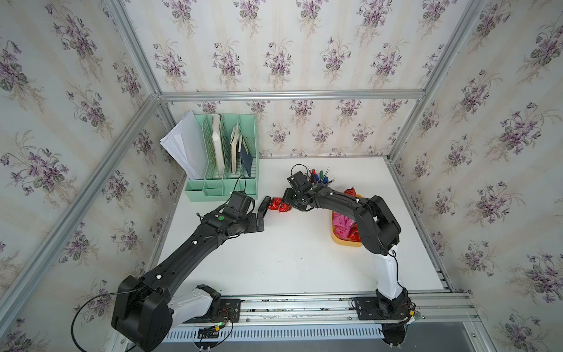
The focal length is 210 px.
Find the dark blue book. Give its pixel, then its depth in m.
(245, 156), 1.115 m
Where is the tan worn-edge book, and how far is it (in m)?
(233, 142), 1.000 m
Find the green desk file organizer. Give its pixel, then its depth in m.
(230, 144), 0.999 m
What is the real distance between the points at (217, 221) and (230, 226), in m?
0.038
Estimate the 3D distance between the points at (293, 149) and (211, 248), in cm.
83.1
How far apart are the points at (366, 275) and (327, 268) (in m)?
0.152
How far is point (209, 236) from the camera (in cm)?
52.0
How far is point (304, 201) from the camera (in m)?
0.736
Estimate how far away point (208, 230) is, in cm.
53.4
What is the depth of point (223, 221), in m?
0.563
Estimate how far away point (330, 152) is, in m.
1.272
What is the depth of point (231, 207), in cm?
62.4
